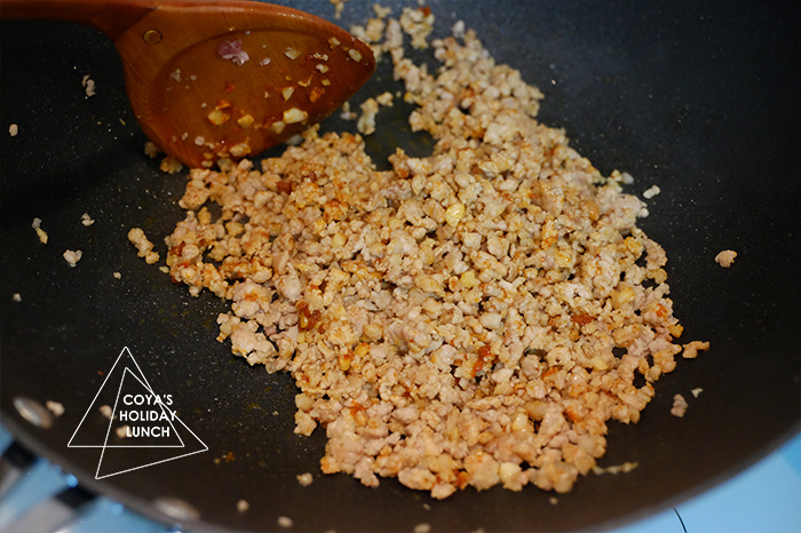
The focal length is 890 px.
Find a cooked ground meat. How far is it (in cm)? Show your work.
Location: (438, 285)
Edges: (191, 184), (667, 372)
Size in pixels = √((667 − 191)² + (372 − 184)²) = 512 px
Real size ≈ 18.4 cm
Depth = focal length × real size ÷ size in pixels = 890 × 18.4 ÷ 512 = 32.0 cm
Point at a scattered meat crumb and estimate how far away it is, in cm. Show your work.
Location: (616, 468)
Edges: (593, 471), (639, 464)
Size in pixels = √((639 − 593)² + (471 − 464)²) = 47 px
Real size ≈ 1.4 cm
Depth = focal length × real size ÷ size in pixels = 890 × 1.4 ÷ 47 = 26.5 cm
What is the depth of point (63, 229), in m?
0.31
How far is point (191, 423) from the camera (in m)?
0.30
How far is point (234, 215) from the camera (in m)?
0.35
